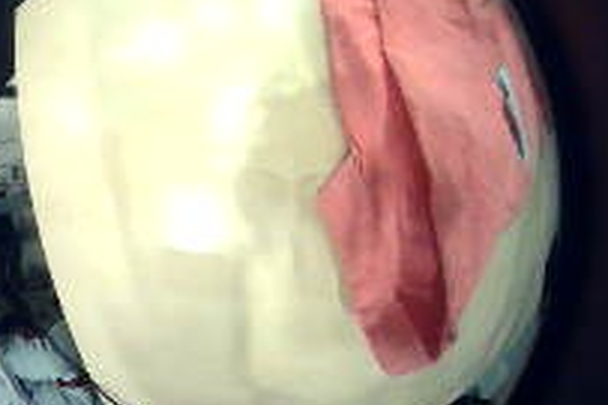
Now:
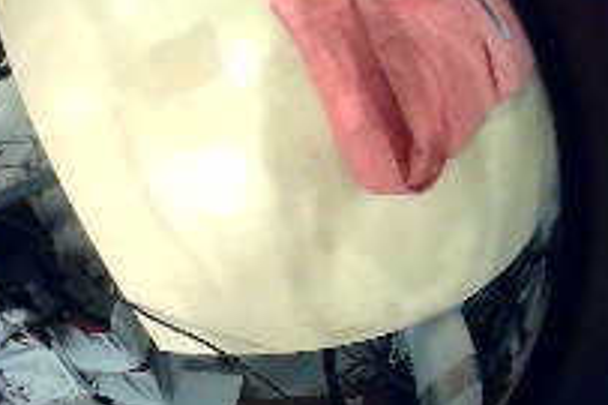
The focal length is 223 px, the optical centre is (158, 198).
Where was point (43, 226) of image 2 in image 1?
[16, 233]
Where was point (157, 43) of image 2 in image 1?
[171, 244]
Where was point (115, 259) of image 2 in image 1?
[88, 354]
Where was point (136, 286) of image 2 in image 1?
[102, 376]
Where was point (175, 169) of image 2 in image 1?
[156, 332]
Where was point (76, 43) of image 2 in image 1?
[94, 190]
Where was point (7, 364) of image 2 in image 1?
out of view
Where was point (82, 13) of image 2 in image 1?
[107, 163]
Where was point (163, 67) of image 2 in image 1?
[170, 265]
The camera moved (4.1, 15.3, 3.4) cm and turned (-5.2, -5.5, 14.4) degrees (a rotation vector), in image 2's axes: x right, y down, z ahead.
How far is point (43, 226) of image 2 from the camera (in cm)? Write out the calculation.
In image 1: (16, 233)
Lens distortion: too large to triangulate
Estimated depth ≈ 171.0 cm
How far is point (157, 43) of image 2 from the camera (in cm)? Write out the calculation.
In image 1: (171, 244)
Lens distortion: too large to triangulate
Estimated depth ≈ 17.2 cm
